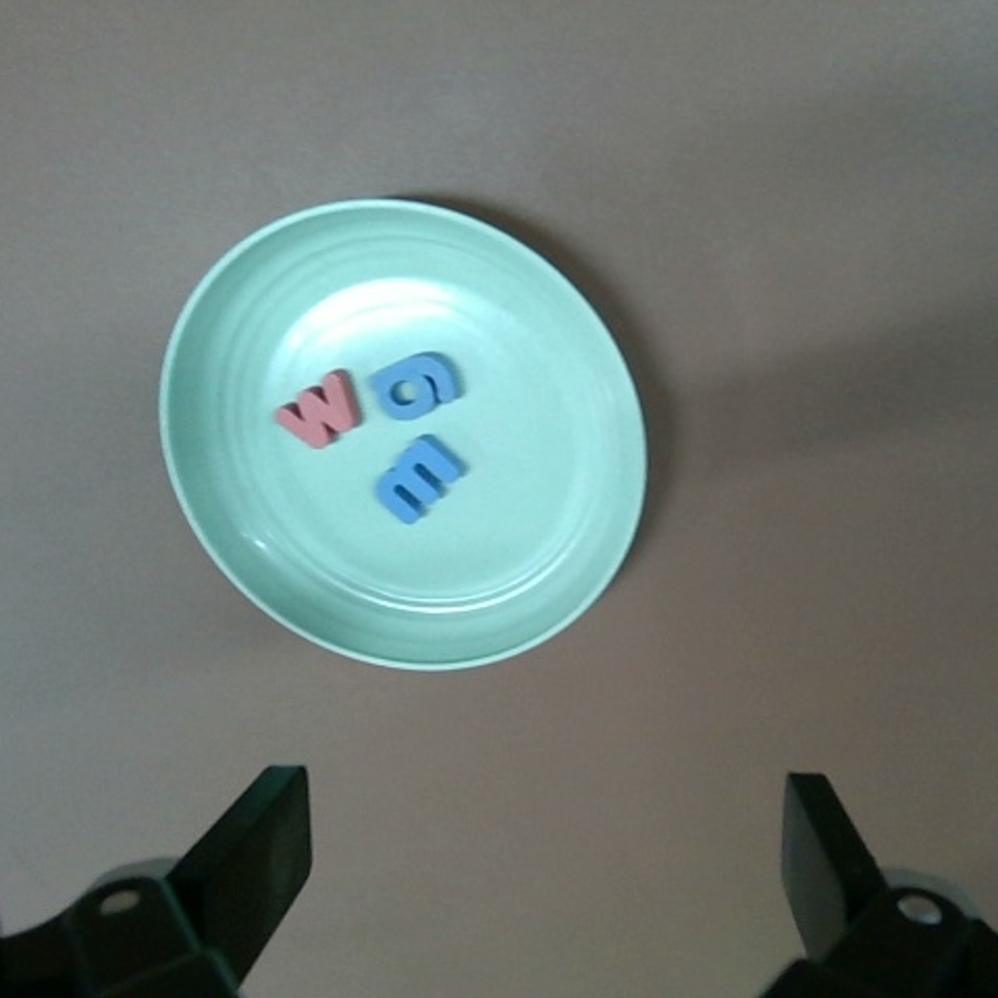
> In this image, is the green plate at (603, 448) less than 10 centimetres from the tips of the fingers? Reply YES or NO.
NO
